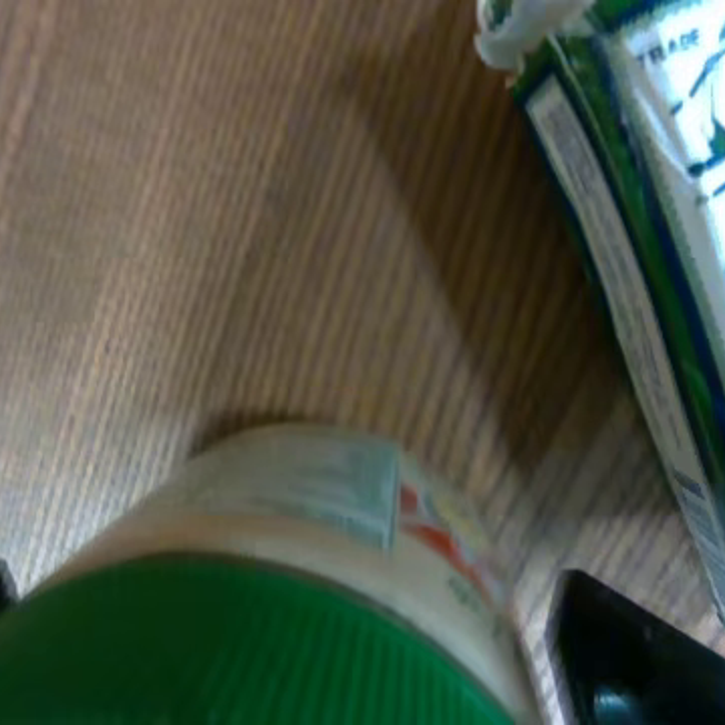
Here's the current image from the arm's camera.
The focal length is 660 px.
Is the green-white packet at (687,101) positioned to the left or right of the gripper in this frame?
right
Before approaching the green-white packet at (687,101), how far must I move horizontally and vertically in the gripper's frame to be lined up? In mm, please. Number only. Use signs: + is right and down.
(46, -67)
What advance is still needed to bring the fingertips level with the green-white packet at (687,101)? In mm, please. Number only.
7
